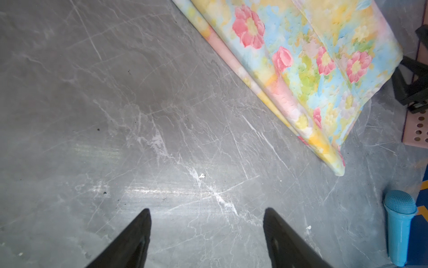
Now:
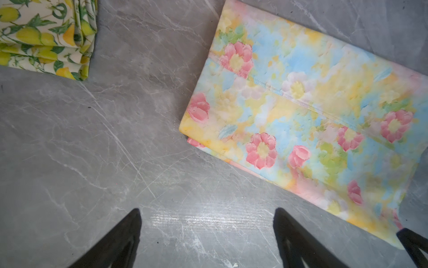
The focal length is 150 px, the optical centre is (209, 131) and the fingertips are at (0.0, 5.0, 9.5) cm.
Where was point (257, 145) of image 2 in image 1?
[247, 17]
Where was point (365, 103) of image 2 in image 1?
[342, 34]
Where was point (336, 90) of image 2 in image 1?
[325, 7]
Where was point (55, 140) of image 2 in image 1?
out of view
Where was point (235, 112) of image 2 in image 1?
out of view
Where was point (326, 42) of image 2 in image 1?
out of view
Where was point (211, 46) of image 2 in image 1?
out of view
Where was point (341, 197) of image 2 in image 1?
[308, 115]
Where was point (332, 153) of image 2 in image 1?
[310, 71]
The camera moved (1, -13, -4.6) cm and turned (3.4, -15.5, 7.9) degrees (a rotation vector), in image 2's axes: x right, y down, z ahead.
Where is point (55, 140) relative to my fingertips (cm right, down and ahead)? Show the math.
Same point in image 1: out of view, so can't triangulate
Depth ≈ 19.7 cm
Right of the camera ≈ -20.3 cm
Down from the camera ≈ 1.0 cm
From the fingertips = (right, down, depth) - fingertips = (-20.3, 1.0, 19.7) - (0.0, 5.0, 9.5) = (-20.3, -4.0, 10.2) cm
If I closed now, would that point be between the fingertips? no
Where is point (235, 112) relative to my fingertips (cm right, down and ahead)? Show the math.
Same point in image 1: out of view, so can't triangulate
Depth ≈ 20.3 cm
Right of the camera = (x - centre x) * depth / focal length = (235 - 209) * 20.3 / 150 = 3.5 cm
Down from the camera = (y - centre y) * depth / focal length = (112 - 131) * 20.3 / 150 = -2.6 cm
From the fingertips = (right, down, depth) - fingertips = (3.5, -2.6, 20.3) - (0.0, 5.0, 9.5) = (3.5, -7.6, 10.8) cm
If I closed now, would that point be between the fingertips? no
